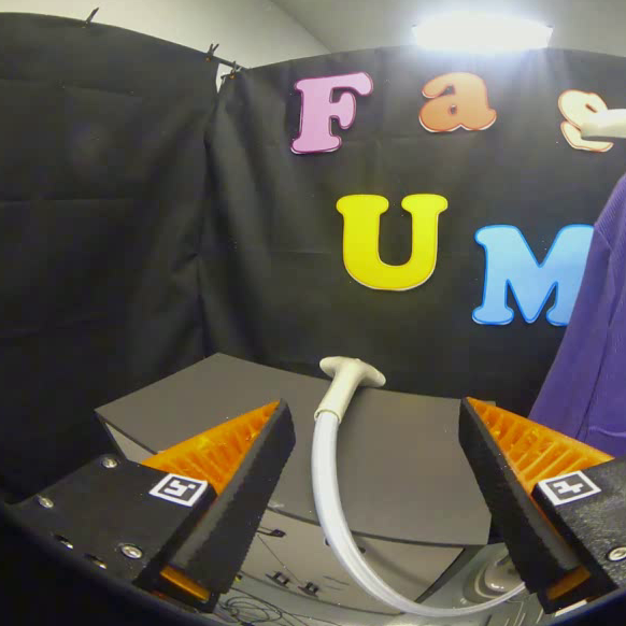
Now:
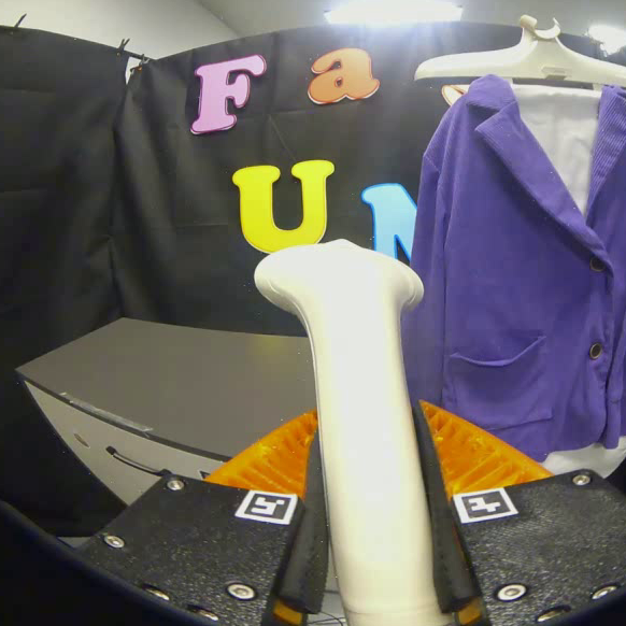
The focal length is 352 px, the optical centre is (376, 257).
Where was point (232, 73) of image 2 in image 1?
[336, 90]
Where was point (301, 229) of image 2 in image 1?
[408, 266]
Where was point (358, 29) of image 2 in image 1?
[470, 53]
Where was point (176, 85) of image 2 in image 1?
[274, 98]
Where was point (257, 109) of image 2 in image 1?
[364, 132]
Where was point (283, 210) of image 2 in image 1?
[390, 244]
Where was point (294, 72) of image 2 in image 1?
[403, 95]
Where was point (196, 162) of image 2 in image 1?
[296, 184]
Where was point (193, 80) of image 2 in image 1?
[292, 94]
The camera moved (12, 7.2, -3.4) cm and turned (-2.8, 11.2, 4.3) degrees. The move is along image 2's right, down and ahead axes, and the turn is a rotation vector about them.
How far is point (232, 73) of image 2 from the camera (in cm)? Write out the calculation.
Match in image 1: (336, 90)
Lens distortion: too large to triangulate
Depth by eye: about 96.0 cm
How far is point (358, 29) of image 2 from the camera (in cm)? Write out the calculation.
Match in image 1: (470, 53)
Lens distortion: too large to triangulate
Depth by eye: about 95.4 cm
